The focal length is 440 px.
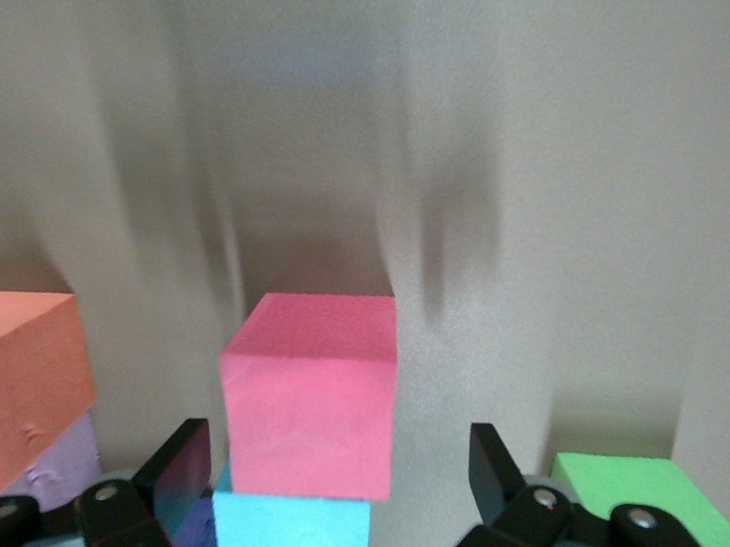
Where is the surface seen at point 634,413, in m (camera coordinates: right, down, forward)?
(0.132, 0.067, 0.217)

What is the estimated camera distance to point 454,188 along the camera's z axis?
18.5cm

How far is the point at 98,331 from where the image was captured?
0.212 m

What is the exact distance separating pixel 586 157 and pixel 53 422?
0.842ft

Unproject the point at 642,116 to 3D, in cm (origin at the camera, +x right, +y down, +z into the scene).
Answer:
(10.8, -6.4, 17.3)

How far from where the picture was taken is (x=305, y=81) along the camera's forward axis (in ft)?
0.568

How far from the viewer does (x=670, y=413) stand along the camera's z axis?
0.217 meters

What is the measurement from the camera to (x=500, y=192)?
185 mm

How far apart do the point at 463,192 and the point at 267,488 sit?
0.445 feet

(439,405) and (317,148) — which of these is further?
(439,405)

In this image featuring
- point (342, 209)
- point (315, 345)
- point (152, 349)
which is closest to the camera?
point (315, 345)

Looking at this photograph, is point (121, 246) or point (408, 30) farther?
point (121, 246)

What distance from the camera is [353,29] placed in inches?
6.56

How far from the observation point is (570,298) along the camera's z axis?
19.9 cm

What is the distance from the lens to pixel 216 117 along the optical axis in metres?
0.179

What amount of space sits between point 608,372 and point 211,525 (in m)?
0.223

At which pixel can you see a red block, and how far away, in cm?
(310,393), 13.8 cm

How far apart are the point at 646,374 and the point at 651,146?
0.107 m
